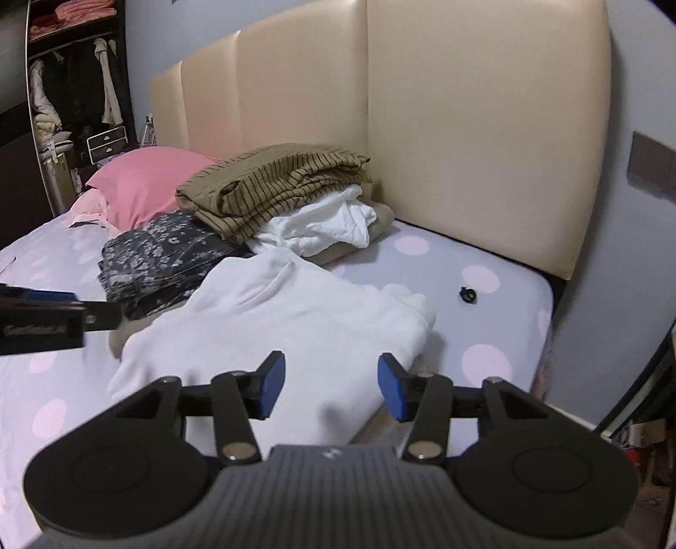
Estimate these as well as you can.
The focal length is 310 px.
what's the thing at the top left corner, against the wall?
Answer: It's an open wardrobe with hanging clothes and folded items inside.
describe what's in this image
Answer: A gripper with blue-tipped fingers faces a bed with a polka dot sheet, a pink pillow and a pile of clothes including a white garment, with a cream headboard and an open wardrobe behind.
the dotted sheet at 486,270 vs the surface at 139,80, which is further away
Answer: The surface at 139,80, it's more distant.
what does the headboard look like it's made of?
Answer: Padded leather or faux leather
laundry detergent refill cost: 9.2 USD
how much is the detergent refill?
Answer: 9.2 USD
